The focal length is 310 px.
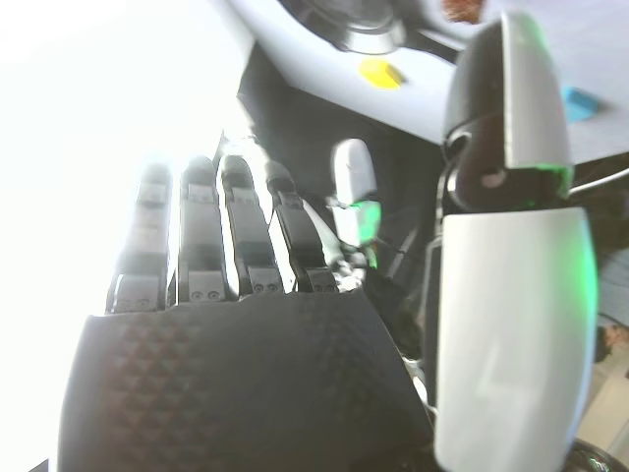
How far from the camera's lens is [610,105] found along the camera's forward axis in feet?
0.95

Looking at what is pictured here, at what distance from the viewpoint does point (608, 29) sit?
0.696ft

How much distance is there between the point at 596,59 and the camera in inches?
9.64

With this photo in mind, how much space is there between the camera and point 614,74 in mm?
250

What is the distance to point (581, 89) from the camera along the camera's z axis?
0.29 m
